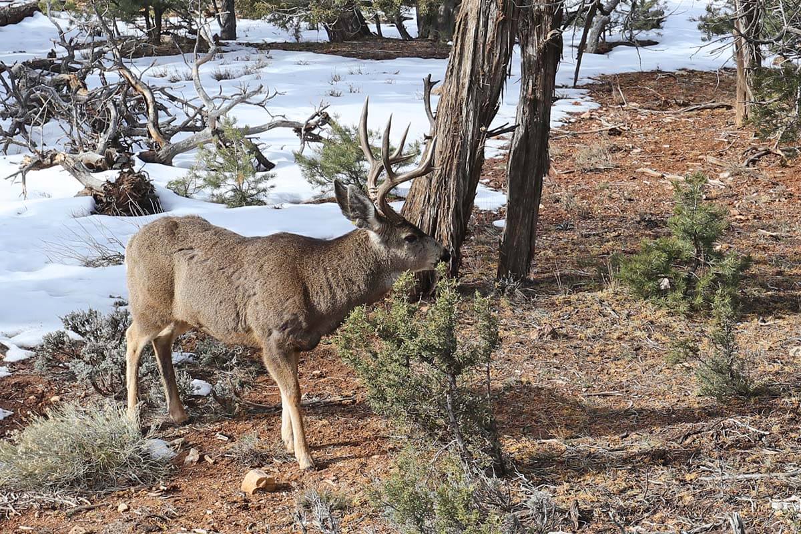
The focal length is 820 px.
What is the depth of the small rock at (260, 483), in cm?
499.6
